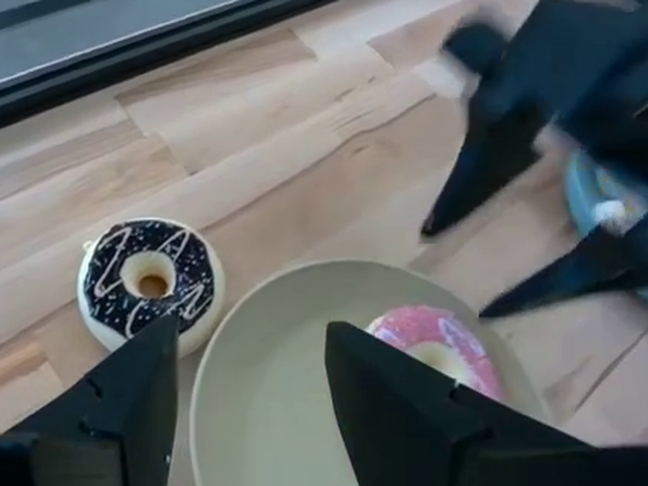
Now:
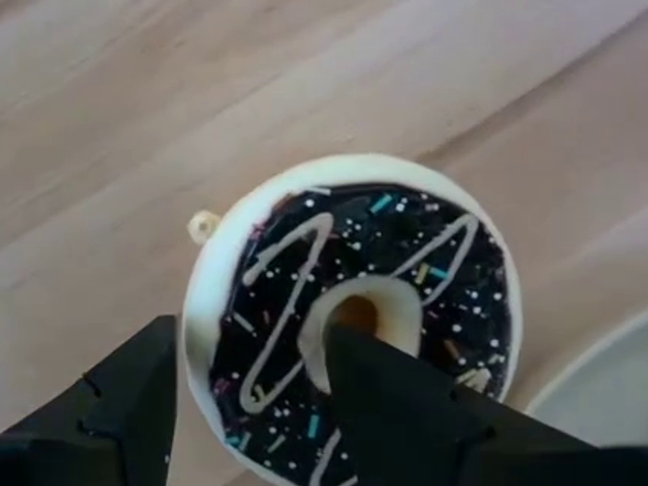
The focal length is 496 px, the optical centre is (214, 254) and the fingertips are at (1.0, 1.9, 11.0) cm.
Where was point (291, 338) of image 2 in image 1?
[117, 269]
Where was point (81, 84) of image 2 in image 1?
[48, 210]
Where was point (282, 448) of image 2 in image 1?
[112, 312]
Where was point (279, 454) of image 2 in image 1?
[111, 315]
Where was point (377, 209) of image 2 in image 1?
[148, 226]
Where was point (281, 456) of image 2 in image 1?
[112, 316]
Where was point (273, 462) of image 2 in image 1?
[109, 319]
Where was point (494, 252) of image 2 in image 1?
[198, 241]
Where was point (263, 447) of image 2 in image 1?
[104, 312]
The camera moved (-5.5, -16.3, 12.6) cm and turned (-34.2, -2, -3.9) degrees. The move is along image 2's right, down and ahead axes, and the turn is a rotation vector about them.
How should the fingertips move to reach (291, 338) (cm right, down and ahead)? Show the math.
Same point in image 1: (117, 269)
Lens distortion: small
Corrected for the turn = (117, 269) rotated by (34.2, 2, 3.9) degrees = (130, -68)
Parallax in y = -68 - 338 = -406 px
Pixels from centre = -68 - 254 = -322 px
Depth = (focal length · move down - pixels from centre · move ahead) / parallax = (496 · (-16.3) - (-322) · 12.6) / (-406) = (-8084.8 - (-4057.2)) / (-406) = -4027.6 / (-406) = 9.9 cm
Right of the camera = (x - centre x) · depth / focal length = (291 - 214) · 9.9 / 496 = 1.5 cm
Down from the camera = (y - centre y) · depth / focal length = (338 - 254) · 9.9 / 496 = 1.7 cm
Offset = (right, down, depth) - fingertips = (1.5, 1.7, 9.9) - (1.0, 1.9, 11.0) = (0.5, -0.2, -1.1) cm
Between the fingers? yes
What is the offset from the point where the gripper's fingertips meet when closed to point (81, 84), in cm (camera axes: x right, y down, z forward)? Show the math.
Same point in image 1: (48, 210)
Lens distortion: small
Corrected for the turn = (48, 210) rotated by (34.2, 2, 3.9) degrees = (38, -164)
Parallax in y = -164 - 84 = -248 px
Pixels from centre = -164 - 254 = -418 px
Depth = (focal length · move down - pixels from centre · move ahead) / parallax = (496 · (-16.3) - (-418) · 12.6) / (-248) = (-8084.8 - (-5266.8)) / (-248) = -2818 / (-248) = 11.4 cm
Right of the camera = (x - centre x) · depth / focal length = (81 - 214) · 11.4 / 496 = -3.1 cm
Down from the camera = (y - centre y) · depth / focal length = (84 - 254) · 11.4 / 496 = -3.9 cm
Offset = (right, down, depth) - fingertips = (-3.1, -3.9, 11.4) - (1.0, 1.9, 11.0) = (-4.1, -5.8, 0.4) cm
Between the fingers? no
